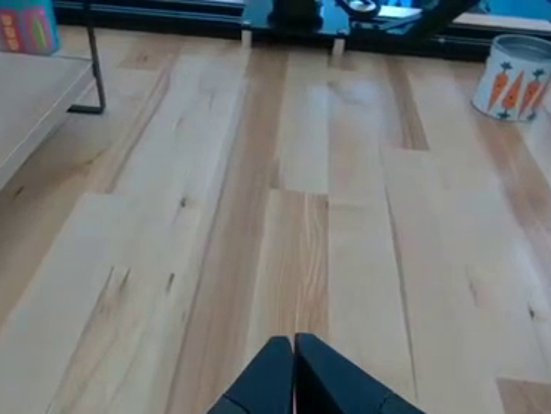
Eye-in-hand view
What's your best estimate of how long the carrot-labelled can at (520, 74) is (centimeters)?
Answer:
About 7.9 centimeters.
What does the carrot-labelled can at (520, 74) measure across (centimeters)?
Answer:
It's about 5.6 centimeters across.
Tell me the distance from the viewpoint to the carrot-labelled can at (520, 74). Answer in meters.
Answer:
0.421 meters, roughly.
